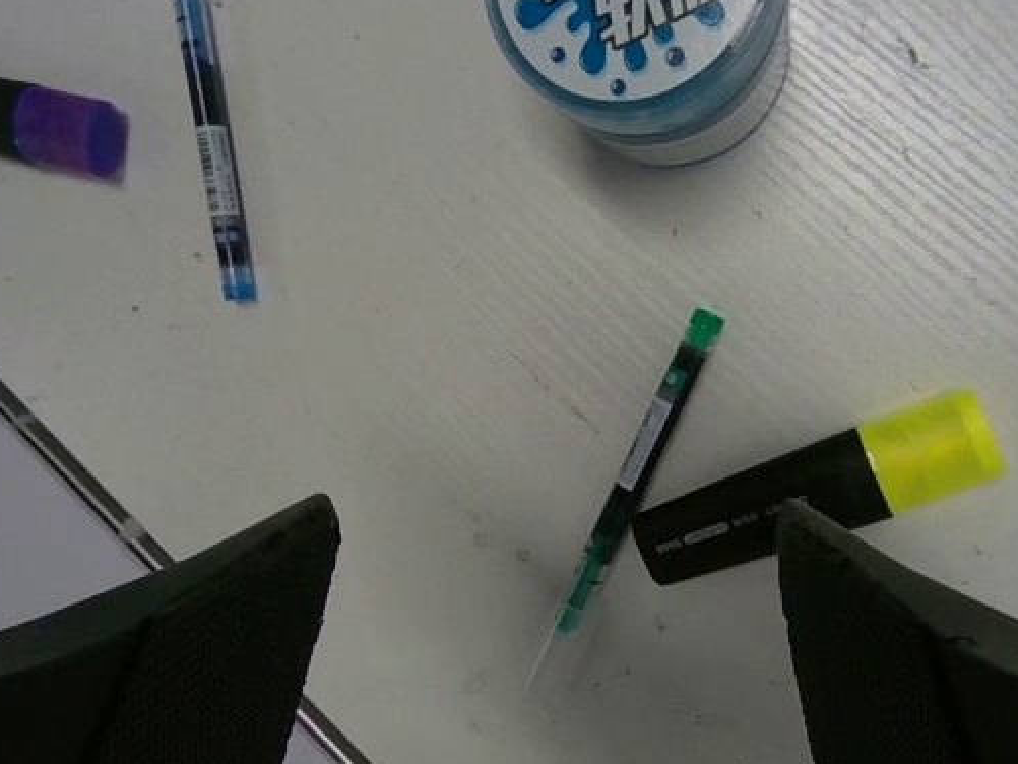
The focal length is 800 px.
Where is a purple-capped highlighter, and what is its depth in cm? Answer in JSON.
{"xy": [47, 129], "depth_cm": 26.9}
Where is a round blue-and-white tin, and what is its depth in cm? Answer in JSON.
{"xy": [649, 29], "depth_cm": 16.4}
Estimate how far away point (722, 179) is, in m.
0.23
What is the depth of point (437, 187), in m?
0.25
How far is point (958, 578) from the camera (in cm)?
23.1
